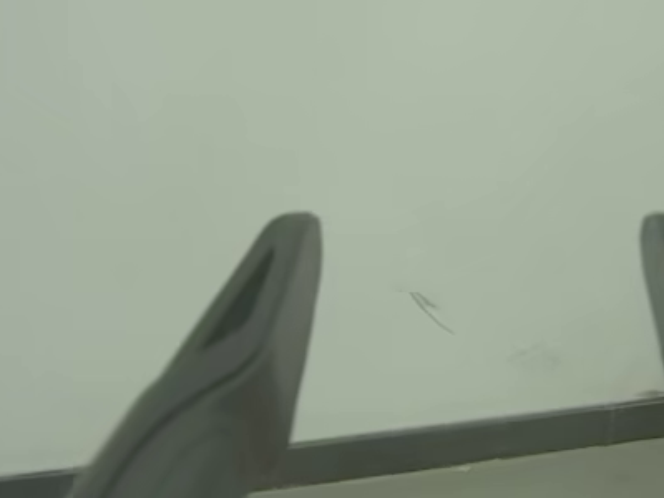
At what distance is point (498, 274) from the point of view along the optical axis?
58.4cm

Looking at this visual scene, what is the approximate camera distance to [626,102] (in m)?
0.497

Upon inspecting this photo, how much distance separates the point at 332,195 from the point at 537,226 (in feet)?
0.471

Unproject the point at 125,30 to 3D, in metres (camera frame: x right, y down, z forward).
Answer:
(-0.120, -0.128, 0.491)

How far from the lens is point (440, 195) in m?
0.547

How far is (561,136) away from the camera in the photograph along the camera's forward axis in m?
0.516

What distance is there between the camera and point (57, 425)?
2.230 feet

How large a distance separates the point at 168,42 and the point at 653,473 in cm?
49.6

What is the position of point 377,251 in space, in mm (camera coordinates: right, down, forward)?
(33, 2, 575)

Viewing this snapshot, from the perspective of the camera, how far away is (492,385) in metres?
0.648

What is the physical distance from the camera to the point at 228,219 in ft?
1.858

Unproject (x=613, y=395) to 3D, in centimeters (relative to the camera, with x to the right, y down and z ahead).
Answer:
(22.9, 12.3, 65.3)

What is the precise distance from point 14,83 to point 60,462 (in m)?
0.322

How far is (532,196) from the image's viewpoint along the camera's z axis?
54.3 cm

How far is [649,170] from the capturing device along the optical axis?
52.7 centimetres
